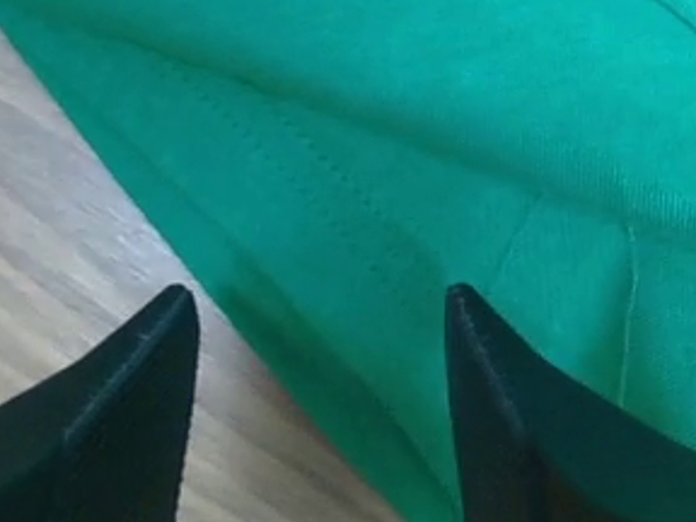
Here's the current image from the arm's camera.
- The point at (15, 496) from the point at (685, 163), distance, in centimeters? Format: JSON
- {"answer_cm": 10.5}
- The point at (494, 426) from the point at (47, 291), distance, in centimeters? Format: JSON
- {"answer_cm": 10.0}
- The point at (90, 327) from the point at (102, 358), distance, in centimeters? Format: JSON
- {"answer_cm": 6.1}
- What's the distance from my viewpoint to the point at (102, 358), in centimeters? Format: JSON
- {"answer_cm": 11.5}
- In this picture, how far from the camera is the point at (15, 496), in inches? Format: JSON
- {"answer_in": 3.0}
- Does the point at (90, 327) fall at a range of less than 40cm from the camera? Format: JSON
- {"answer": true}
